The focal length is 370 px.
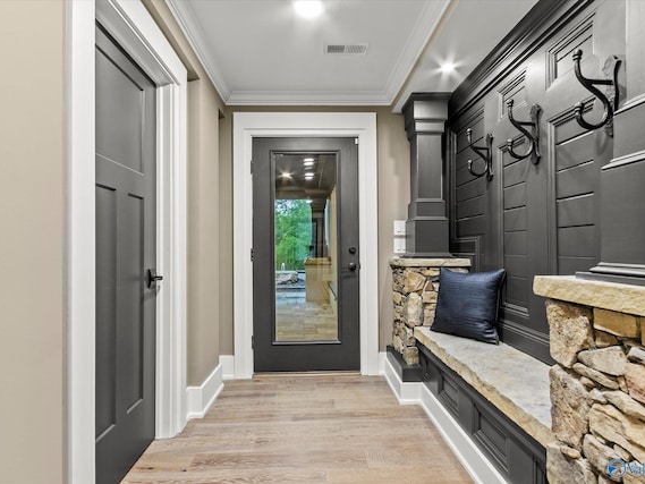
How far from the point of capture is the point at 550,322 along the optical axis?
3.49 ft

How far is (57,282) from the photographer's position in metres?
1.08

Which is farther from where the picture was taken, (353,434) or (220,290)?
(220,290)

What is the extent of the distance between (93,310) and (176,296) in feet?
2.88

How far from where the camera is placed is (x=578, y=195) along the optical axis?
1602mm

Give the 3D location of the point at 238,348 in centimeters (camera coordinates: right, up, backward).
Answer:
(-71, -91, -309)

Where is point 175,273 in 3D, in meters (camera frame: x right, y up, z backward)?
(-0.87, -0.19, -2.14)

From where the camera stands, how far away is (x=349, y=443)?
6.75ft

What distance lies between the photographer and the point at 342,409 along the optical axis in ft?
8.12

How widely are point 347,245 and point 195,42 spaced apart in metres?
1.88

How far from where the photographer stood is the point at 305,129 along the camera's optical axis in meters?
3.14

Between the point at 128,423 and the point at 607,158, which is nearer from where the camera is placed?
the point at 607,158

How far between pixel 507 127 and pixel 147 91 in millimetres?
2040

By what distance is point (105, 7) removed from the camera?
1442 millimetres

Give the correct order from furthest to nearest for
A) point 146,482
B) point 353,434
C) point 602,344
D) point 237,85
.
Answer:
point 237,85 > point 353,434 > point 146,482 > point 602,344

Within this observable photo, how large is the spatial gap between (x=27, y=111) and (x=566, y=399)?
5.48 feet

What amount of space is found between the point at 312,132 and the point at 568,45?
1.91 meters

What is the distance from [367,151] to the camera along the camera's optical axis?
10.4 feet

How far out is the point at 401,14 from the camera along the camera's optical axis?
2068 mm

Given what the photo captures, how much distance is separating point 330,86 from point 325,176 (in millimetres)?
728

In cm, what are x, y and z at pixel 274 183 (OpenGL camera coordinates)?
(-42, 51, -318)

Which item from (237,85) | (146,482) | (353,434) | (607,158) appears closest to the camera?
(607,158)
